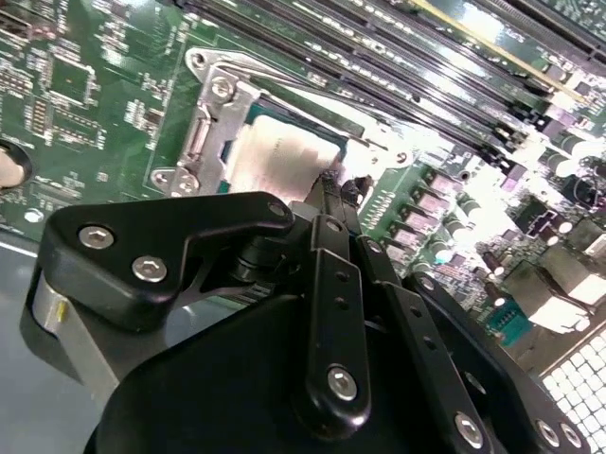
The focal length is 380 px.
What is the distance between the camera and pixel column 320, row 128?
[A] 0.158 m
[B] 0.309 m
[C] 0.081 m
A
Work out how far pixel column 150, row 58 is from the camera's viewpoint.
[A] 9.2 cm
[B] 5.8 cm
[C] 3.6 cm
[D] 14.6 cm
D
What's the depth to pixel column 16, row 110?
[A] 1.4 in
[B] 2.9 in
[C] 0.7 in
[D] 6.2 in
D
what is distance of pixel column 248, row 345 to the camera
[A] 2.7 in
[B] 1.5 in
A
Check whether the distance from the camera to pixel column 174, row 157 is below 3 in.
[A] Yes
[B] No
B
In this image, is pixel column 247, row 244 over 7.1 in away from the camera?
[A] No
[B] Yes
A
